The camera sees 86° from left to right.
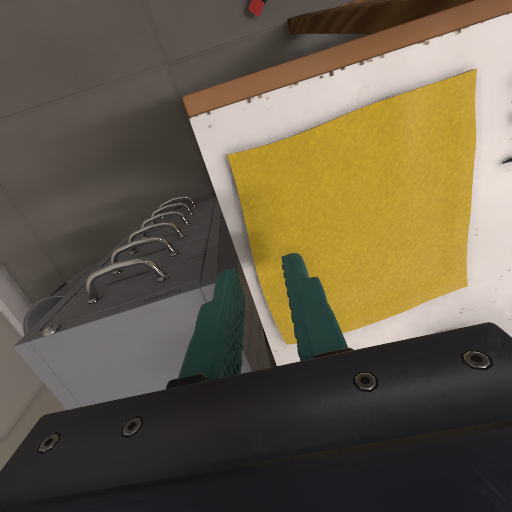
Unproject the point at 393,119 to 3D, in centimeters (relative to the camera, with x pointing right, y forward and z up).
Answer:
(7.9, 15.9, 7.9)

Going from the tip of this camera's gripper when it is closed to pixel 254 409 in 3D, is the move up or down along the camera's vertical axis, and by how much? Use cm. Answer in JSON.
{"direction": "down", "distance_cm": 1.9}

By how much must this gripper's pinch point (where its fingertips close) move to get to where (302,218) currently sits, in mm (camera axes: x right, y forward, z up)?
(27, 28, 36)

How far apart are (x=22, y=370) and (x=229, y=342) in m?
1.16

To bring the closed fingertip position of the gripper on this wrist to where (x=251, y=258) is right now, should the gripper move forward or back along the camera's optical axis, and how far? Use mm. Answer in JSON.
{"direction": "forward", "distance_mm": 39}

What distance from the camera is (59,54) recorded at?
0.73 metres

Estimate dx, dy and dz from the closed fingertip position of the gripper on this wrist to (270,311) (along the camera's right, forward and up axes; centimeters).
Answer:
(0.7, 5.8, -3.1)

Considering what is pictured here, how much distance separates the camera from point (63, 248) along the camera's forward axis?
3.079 ft

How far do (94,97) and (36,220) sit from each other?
0.44 meters

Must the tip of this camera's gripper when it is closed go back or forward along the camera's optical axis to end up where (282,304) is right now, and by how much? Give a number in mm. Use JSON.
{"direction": "forward", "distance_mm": 51}

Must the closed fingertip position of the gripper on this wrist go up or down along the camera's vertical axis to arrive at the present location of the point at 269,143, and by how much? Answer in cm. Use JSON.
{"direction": "up", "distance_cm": 7.9}

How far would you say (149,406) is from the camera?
64 millimetres

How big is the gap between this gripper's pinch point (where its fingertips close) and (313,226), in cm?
5.6

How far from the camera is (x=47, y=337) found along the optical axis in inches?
14.12

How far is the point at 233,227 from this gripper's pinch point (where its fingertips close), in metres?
0.05

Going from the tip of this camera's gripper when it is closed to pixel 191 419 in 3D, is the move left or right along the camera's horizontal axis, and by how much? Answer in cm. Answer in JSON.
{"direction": "left", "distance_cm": 1.7}

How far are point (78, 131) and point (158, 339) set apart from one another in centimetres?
75.3

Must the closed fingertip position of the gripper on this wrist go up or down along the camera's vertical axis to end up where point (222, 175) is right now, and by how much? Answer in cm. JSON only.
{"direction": "up", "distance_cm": 6.1}

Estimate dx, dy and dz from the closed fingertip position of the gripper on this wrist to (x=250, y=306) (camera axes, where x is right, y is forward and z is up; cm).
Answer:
(-1.8, 55.0, -11.7)

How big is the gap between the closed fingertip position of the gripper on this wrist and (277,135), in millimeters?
84
